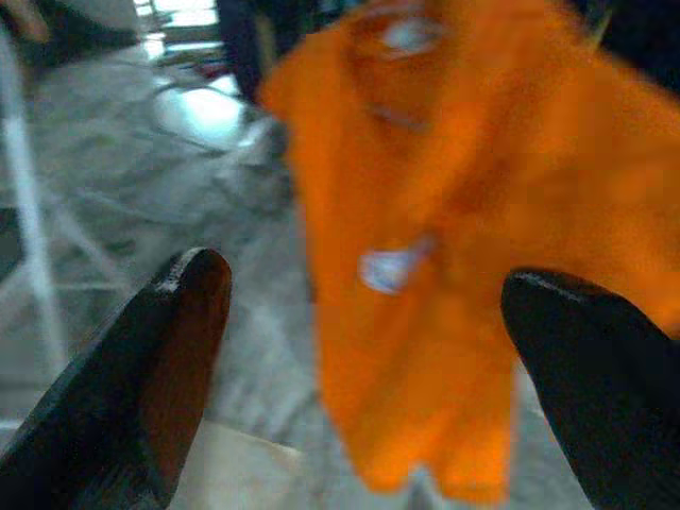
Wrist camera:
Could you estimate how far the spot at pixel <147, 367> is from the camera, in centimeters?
Around 6.1 centimeters.
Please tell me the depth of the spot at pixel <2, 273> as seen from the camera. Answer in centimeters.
55.6 centimeters, roughly.
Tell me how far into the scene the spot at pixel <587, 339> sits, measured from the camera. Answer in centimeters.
The camera is 7.3 centimeters from the spot at pixel <587, 339>.
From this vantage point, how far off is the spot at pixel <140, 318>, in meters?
Maybe 0.067 meters.
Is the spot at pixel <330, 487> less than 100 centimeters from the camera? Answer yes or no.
Yes
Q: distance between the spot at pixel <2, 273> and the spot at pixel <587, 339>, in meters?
I get 0.683 meters.
